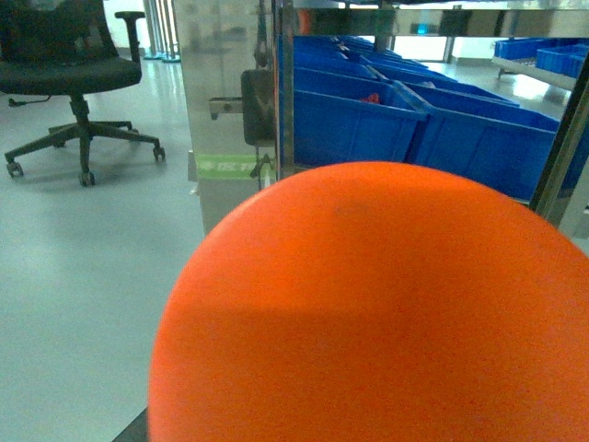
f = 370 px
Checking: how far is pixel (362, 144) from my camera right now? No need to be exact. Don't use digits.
eighty-three centimetres
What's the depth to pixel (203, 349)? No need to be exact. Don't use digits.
six centimetres
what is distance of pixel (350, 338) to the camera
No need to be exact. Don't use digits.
six centimetres
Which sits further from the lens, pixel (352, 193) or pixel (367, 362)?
pixel (352, 193)
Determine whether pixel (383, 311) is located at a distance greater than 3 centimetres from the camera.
yes
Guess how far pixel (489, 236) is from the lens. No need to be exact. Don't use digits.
seven centimetres
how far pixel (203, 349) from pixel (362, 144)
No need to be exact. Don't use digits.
eighty-one centimetres
